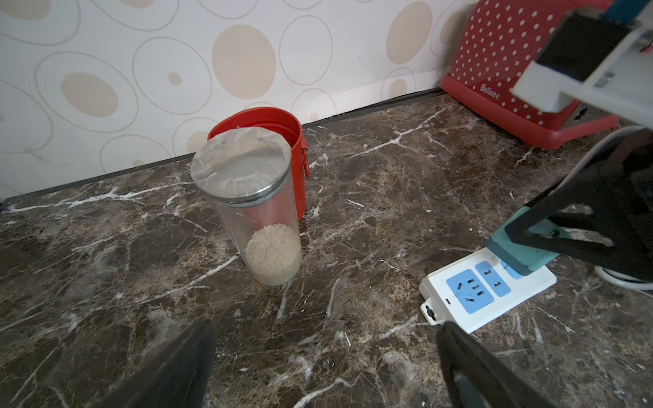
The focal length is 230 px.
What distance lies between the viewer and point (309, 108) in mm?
481

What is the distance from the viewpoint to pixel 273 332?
0.236 meters

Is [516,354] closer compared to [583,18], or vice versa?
[583,18]

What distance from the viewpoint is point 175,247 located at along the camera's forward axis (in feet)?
0.961

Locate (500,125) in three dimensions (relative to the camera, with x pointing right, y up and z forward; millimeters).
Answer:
(332, 136, 428)

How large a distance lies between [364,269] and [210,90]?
0.369 metres

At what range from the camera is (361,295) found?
0.849 ft

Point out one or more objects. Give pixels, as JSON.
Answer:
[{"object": "red canister", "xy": [285, 132]}, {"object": "clear rice jar", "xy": [254, 212]}]

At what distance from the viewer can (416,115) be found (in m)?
0.471

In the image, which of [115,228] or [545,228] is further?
[115,228]

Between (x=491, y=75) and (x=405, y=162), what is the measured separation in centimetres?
24.2

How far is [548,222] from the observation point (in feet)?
0.625

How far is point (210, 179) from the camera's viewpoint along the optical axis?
0.495 feet

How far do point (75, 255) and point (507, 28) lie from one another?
717 millimetres

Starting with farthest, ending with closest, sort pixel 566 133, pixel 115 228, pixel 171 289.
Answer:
pixel 566 133 > pixel 115 228 > pixel 171 289

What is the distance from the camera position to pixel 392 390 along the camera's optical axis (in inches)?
8.23

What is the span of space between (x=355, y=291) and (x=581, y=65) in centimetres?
24.0

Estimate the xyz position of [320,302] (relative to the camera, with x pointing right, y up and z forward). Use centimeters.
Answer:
(-0.4, -10.3, 25.5)
